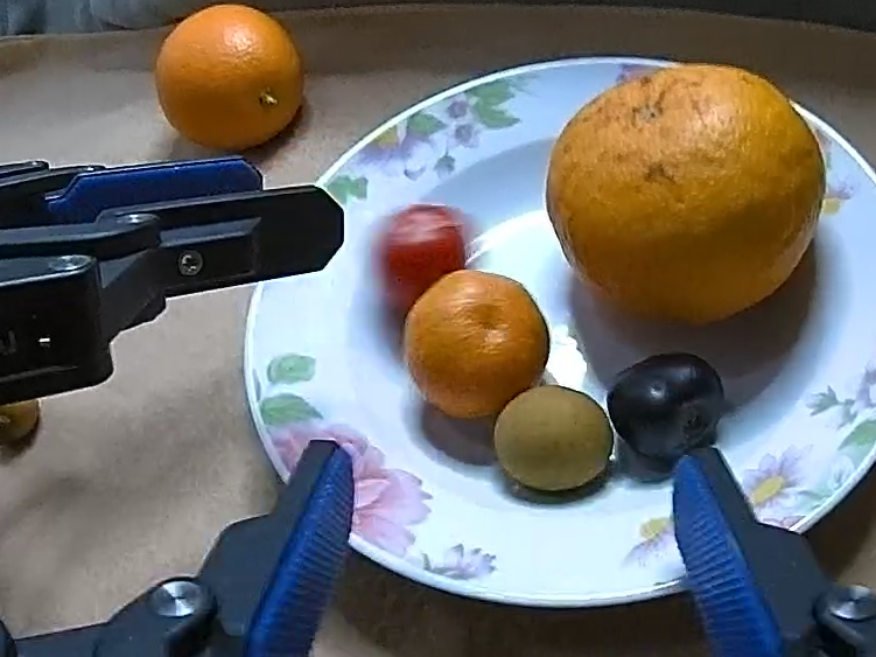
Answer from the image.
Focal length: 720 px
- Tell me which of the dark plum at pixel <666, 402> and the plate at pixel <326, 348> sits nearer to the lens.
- the dark plum
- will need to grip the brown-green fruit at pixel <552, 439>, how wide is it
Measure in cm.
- 2.9 cm
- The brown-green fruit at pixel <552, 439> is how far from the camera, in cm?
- 16.2 cm
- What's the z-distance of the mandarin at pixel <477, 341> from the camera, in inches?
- 6.8 in
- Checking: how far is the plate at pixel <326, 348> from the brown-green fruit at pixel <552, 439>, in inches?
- 2.8 in
